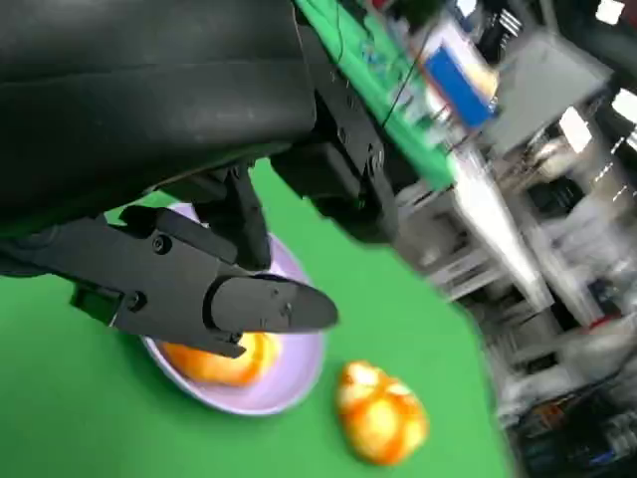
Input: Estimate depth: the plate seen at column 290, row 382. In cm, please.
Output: 34.4
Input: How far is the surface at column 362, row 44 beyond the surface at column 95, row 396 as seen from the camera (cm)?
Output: 80.7
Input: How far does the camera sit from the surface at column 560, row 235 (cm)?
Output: 320.5
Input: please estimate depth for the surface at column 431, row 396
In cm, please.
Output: 51.7
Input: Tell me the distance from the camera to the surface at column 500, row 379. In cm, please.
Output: 268.3
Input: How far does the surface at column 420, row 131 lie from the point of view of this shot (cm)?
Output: 100.9
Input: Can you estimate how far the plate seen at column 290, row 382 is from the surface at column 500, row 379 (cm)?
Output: 278.0
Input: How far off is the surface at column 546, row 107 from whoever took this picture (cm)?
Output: 130.6
